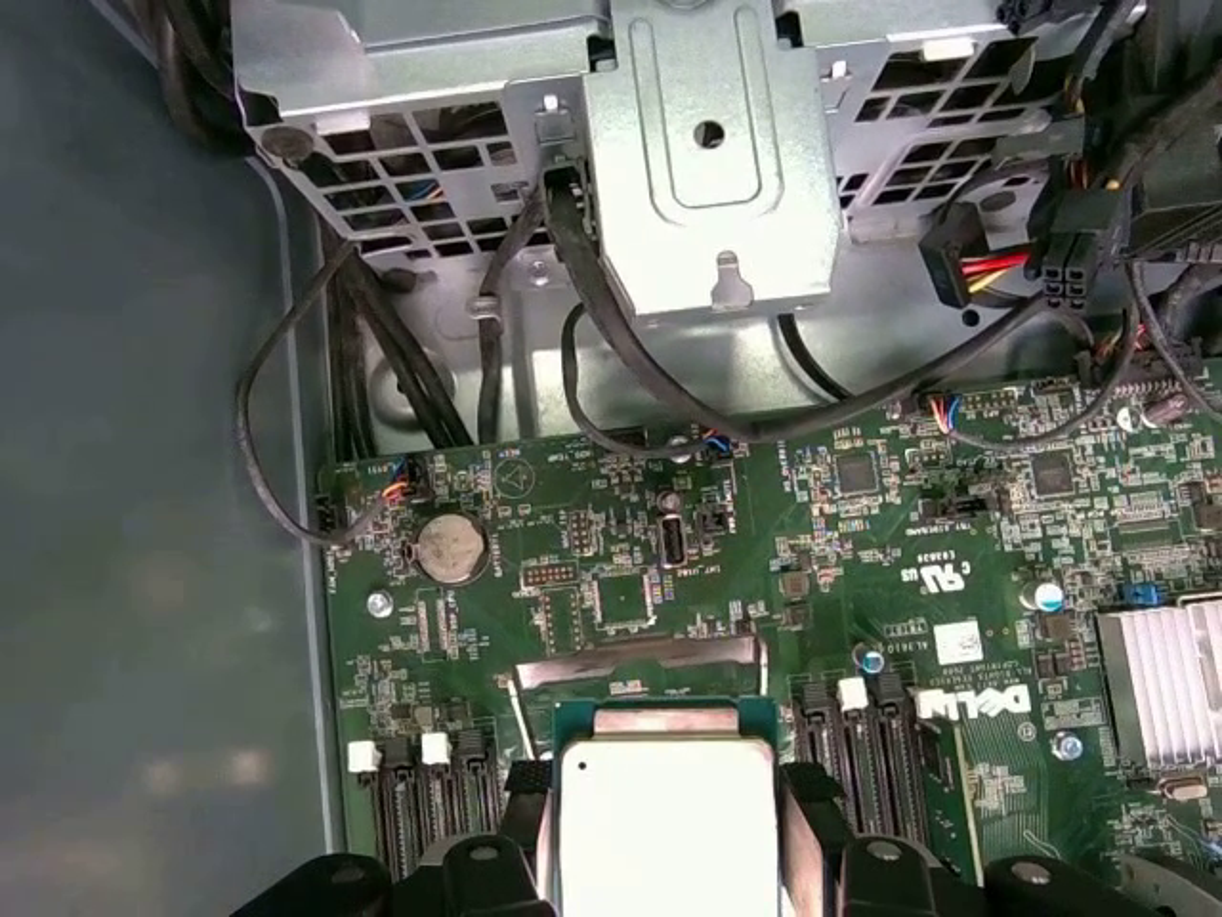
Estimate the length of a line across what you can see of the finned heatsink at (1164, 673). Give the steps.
True size ≈ 4.2 cm
Edges: (1159, 608), (1172, 764)
Size in pixels = sqrt((1172 - 1159)^2 + (764 - 608)^2) = 157 px
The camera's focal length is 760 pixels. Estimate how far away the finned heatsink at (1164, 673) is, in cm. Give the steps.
Depth = focal length * true size / size in pixels = 760 * 4.2 / 157 = 20.3 cm
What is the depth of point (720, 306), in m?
0.15
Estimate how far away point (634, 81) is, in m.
0.15
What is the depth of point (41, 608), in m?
0.12
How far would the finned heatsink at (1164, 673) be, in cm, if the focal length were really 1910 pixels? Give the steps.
Depth = focal length * true size / size in pixels = 1910 * 4.2 / 157 = 51.1 cm
